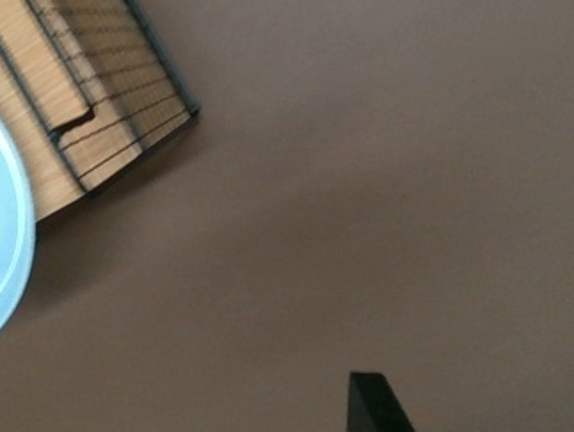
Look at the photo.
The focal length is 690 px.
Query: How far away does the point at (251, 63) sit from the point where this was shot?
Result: Around 49.4 cm.
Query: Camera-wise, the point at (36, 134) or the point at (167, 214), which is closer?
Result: Closer: the point at (36, 134)
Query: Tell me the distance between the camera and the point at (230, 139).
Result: Around 51.0 cm.
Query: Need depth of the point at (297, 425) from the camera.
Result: Around 56.7 cm.
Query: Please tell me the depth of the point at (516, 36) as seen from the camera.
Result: About 47.8 cm.
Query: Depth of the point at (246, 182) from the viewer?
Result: Depth: 51.8 cm.
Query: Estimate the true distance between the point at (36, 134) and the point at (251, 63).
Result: Roughly 18.9 cm.
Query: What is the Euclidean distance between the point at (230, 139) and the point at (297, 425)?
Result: Close to 23.3 cm.
